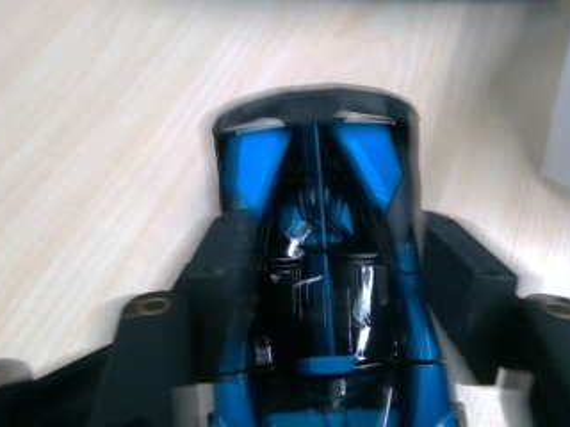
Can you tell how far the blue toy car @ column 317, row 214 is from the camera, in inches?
Around 3.8 in
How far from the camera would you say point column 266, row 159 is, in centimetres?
Around 10.4 cm
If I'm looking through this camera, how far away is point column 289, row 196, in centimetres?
Around 9.9 cm
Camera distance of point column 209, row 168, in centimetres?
Around 16.0 cm
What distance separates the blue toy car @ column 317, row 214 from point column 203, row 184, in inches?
Around 2.9 in
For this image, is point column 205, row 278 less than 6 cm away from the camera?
No
